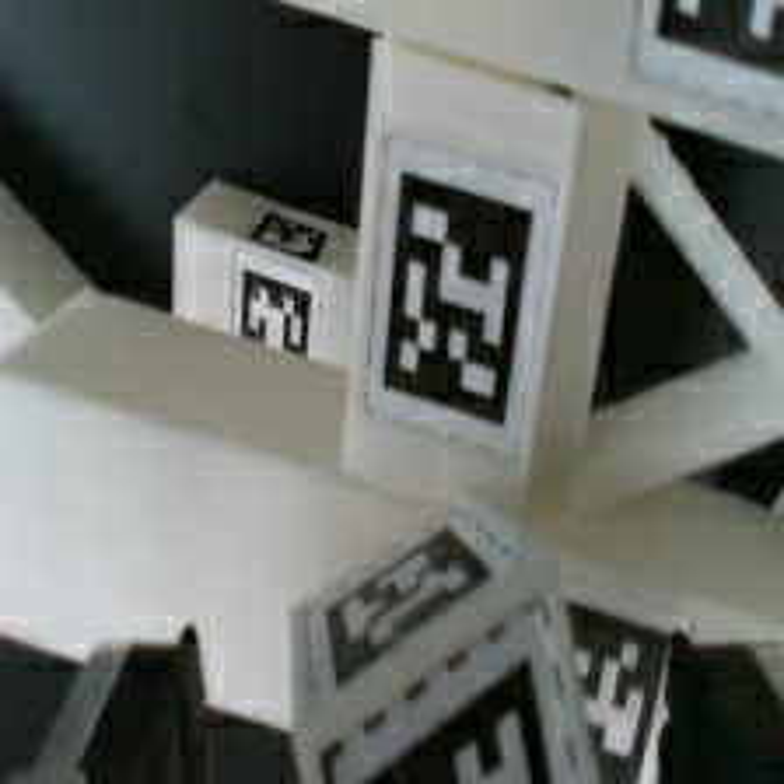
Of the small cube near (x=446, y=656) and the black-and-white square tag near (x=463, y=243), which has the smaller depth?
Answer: The small cube.
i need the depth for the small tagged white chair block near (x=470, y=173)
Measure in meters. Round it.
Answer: 0.08 meters.
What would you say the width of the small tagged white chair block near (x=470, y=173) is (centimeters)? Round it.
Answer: 3 centimeters.
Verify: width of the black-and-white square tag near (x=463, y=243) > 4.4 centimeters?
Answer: No.
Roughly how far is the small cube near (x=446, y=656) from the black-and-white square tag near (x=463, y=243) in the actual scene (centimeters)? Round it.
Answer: 4 centimeters.
